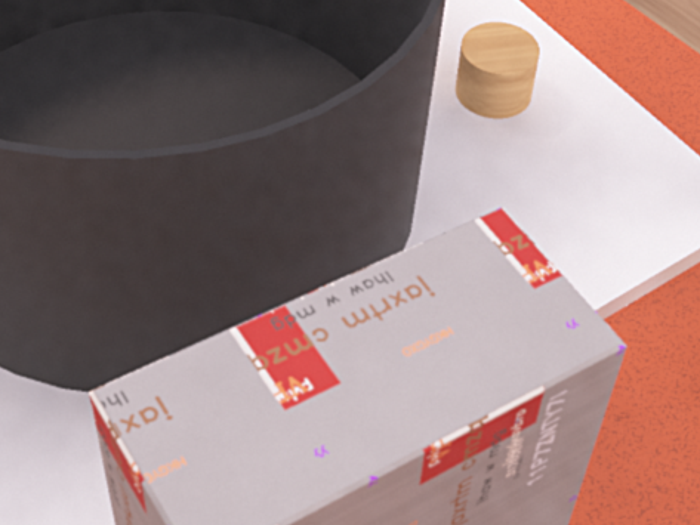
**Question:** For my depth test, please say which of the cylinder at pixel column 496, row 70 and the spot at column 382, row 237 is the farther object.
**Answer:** the cylinder at pixel column 496, row 70

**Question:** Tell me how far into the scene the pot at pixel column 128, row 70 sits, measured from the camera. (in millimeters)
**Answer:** approx. 537 mm

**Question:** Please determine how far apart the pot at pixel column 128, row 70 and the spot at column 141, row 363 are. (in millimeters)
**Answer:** approx. 156 mm

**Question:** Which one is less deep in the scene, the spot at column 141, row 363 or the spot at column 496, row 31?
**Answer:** the spot at column 141, row 363

